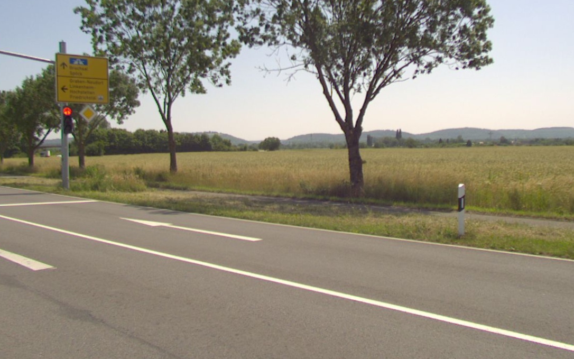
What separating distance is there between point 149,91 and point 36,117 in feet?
75.3

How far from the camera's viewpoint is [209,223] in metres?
12.0

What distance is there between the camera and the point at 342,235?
10200mm

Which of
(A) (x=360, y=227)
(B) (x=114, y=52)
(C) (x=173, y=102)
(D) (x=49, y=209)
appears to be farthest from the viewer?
(C) (x=173, y=102)

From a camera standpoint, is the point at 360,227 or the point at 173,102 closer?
the point at 360,227

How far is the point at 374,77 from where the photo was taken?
69.2 ft

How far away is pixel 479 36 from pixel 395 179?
643 cm

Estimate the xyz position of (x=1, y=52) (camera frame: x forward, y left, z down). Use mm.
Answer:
(20325, 11186, -4840)

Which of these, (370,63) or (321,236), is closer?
(321,236)

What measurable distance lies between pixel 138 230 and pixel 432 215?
887 cm

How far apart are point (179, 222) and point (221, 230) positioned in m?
1.73

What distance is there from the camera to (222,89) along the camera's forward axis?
1178 inches

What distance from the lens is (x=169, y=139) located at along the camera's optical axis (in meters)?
31.7

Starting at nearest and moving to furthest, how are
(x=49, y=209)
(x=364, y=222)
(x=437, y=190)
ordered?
1. (x=364, y=222)
2. (x=49, y=209)
3. (x=437, y=190)

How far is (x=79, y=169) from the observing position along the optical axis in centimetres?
4200

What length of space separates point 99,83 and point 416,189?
1408 cm

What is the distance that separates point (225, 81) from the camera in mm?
29560

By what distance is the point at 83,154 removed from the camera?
42482mm

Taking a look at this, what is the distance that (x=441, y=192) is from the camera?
1872 cm

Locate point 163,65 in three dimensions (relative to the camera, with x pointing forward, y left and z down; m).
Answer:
(27.40, 6.53, -5.82)

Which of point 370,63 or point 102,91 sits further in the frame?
point 102,91

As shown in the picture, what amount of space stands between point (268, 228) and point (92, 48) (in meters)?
25.3

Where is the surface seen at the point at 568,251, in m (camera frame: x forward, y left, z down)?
(8.34, -4.40, 1.08)
